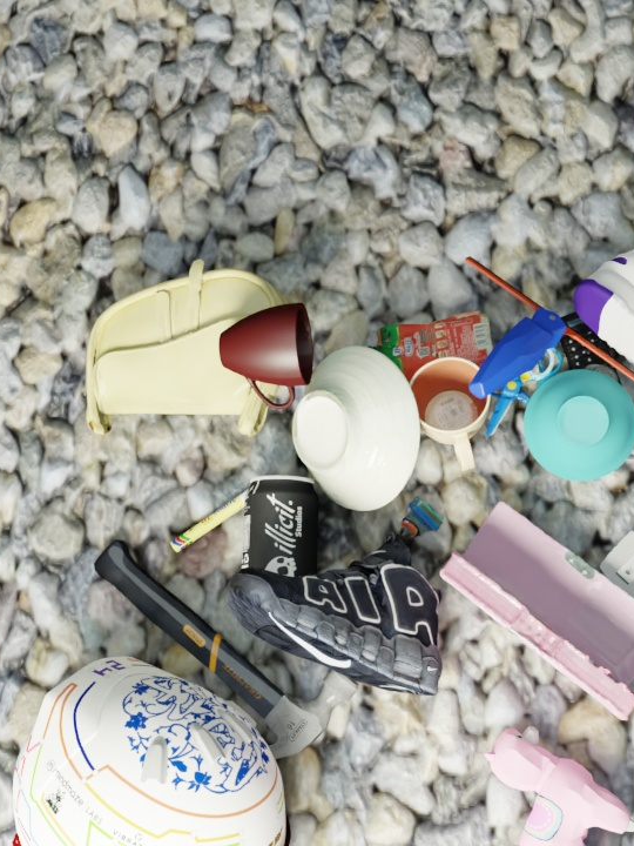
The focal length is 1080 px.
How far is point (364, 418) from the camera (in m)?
1.10
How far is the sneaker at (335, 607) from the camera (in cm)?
109.1
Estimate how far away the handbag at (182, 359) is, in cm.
121.3
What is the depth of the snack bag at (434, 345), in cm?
120.0
